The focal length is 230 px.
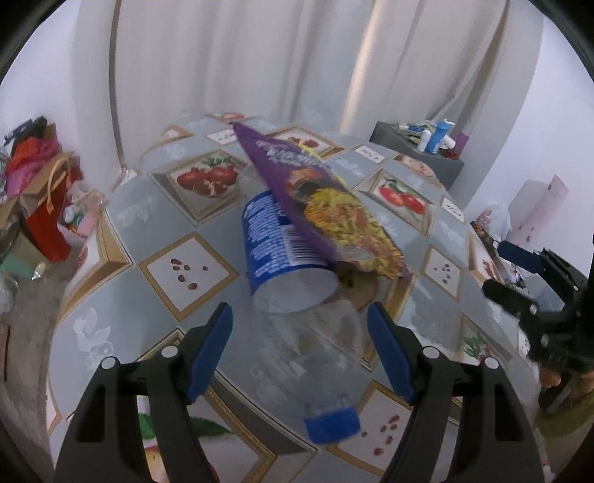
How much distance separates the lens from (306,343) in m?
0.170

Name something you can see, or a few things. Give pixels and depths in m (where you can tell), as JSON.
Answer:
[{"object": "clear plastic bottle", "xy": [308, 357]}, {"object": "blue cap", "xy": [332, 424], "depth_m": 0.103}, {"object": "fruit-patterned table", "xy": [167, 275], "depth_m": 0.178}, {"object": "blue label", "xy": [271, 242], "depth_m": 0.149}, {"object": "grey side table", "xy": [427, 159]}]

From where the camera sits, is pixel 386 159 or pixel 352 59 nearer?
pixel 386 159

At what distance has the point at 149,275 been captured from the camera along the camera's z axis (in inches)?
6.77

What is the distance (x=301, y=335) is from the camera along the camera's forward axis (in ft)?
0.572

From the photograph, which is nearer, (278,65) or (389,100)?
(278,65)

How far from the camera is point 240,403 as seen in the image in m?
0.130

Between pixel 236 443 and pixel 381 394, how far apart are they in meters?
0.117

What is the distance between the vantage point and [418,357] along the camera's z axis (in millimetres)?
72

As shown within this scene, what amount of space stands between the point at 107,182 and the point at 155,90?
51.3 centimetres

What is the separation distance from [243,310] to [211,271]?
0.155 ft

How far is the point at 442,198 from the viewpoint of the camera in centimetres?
40.5

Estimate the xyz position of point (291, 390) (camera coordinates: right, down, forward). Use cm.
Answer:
(-0.4, 9.9, 14.4)

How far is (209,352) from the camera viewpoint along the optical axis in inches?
3.23

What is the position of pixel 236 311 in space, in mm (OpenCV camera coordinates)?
(-49, 47, 175)

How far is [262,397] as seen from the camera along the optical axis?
0.136 metres

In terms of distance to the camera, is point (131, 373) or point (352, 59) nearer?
point (131, 373)
